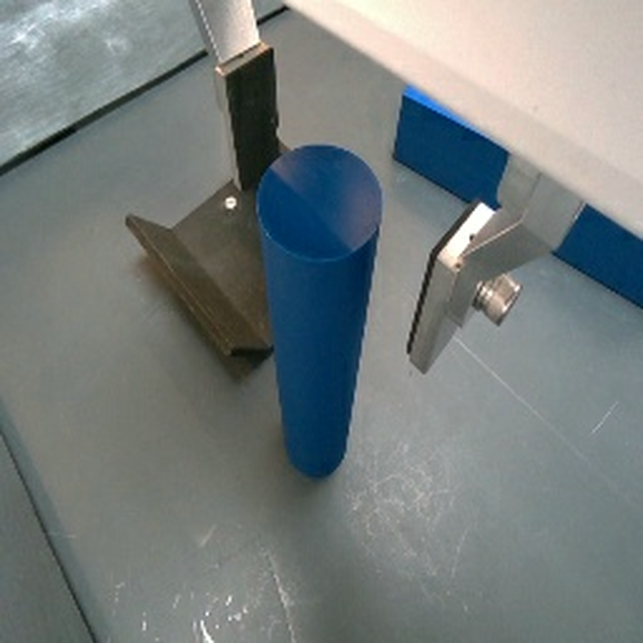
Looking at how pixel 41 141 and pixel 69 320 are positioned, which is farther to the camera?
pixel 41 141

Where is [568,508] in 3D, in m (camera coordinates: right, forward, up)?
(0.151, 0.230, -0.083)

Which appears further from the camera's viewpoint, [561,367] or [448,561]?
[561,367]

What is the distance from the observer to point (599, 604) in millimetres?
209

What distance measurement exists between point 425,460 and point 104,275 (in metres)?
0.26

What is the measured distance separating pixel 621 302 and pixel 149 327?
1.157 feet

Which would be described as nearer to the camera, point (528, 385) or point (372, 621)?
point (372, 621)

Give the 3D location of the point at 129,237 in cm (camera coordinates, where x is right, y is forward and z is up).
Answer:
(-15.1, 31.9, 5.2)

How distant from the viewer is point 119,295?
0.965 ft

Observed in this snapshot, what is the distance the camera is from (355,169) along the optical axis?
145 mm

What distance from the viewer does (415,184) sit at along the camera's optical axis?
34.9cm

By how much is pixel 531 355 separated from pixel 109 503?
285 millimetres

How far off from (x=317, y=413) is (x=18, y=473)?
0.18m

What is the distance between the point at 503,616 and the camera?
0.21 m

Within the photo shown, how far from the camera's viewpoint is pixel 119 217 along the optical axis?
329mm

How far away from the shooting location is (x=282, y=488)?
234 mm

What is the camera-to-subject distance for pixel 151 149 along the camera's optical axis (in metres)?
0.37

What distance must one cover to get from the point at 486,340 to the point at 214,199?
0.23 meters

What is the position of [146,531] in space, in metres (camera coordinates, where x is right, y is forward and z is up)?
(-0.096, 0.223, -0.091)

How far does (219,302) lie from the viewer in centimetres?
27.1

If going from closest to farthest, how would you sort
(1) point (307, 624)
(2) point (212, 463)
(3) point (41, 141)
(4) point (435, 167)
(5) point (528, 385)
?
(1) point (307, 624)
(2) point (212, 463)
(5) point (528, 385)
(4) point (435, 167)
(3) point (41, 141)

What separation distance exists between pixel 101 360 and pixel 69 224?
11.3 cm

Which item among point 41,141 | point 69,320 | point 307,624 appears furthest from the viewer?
point 41,141
